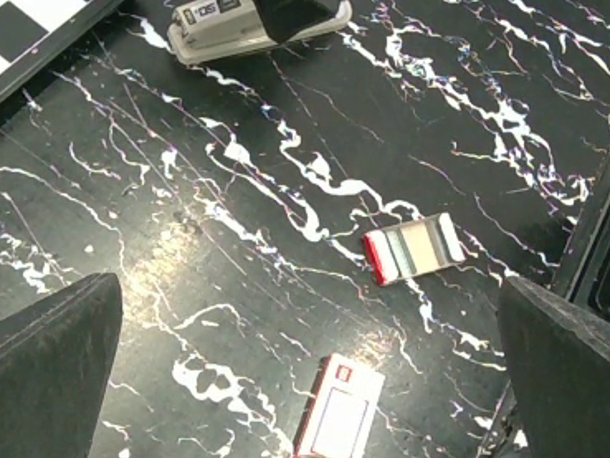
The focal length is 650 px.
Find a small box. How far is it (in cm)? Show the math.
Location: (422, 247)
Edge pixels: (407, 223), (421, 274)
Span in the image = sqrt((421 - 407)^2 + (274 - 223)^2) = 53 px
Actual span ≈ 3.9 cm
Depth = focal length * actual span / span in the image = 650 * 3.9 / 53 = 47.8 cm
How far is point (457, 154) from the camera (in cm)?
52.3
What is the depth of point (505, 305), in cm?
14.6
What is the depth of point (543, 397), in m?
0.121
